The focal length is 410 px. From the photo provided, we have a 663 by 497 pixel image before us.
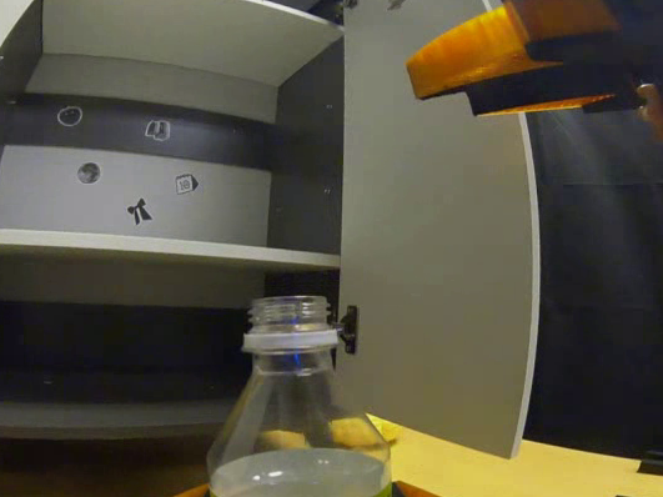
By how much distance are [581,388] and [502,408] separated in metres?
0.874

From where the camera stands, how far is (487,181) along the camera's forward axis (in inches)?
12.88

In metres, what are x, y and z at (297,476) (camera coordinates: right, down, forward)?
(-0.009, 0.073, 0.096)

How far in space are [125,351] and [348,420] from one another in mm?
583

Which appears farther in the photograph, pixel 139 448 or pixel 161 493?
pixel 139 448

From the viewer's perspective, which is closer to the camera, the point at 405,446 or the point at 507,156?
the point at 507,156

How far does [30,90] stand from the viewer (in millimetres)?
511

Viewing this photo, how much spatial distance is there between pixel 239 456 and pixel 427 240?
12.24 inches

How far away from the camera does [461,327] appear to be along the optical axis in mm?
326

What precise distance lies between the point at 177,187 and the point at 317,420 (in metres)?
0.633

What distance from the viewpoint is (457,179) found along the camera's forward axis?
0.356 metres

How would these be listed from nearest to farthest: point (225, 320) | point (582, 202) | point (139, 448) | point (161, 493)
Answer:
1. point (161, 493)
2. point (139, 448)
3. point (225, 320)
4. point (582, 202)

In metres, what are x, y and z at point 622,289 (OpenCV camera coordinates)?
(0.795, 0.091, 0.875)

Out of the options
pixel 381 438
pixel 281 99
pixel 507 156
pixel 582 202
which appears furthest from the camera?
pixel 582 202

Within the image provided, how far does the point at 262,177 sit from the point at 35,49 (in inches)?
20.93

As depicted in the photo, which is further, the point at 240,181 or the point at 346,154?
the point at 240,181

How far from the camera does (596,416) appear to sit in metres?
0.840

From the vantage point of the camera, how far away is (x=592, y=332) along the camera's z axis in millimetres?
899

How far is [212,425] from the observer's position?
36.1cm

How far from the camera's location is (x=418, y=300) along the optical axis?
373 millimetres

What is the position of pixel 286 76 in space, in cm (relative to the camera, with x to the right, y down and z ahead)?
(-8.5, -40.7, 75.6)

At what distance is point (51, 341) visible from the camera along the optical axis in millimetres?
506

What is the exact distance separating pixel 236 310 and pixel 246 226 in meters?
0.177
